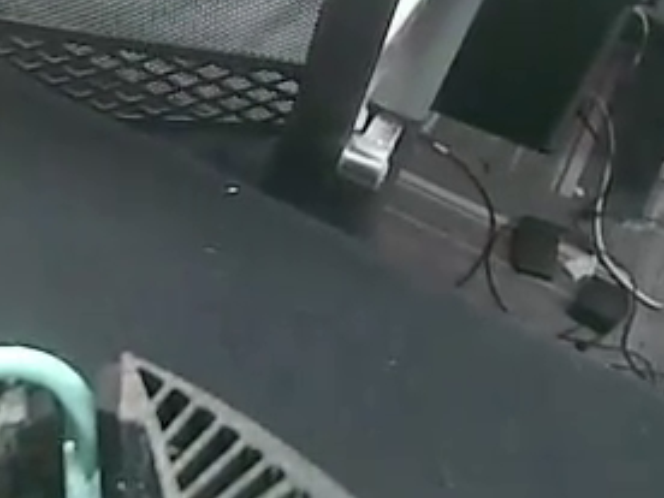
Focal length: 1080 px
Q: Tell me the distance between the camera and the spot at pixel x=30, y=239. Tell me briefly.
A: 37.9cm or so.
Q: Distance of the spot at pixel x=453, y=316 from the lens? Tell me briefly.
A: Roughly 40.7cm from the viewpoint.
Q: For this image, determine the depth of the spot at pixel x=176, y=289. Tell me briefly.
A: Close to 38.1cm.
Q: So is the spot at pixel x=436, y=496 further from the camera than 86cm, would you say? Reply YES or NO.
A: NO
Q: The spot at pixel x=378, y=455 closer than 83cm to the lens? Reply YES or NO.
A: YES
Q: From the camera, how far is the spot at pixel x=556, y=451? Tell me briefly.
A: Around 37.9cm.
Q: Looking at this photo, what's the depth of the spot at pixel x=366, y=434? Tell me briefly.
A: 36.2cm or so.
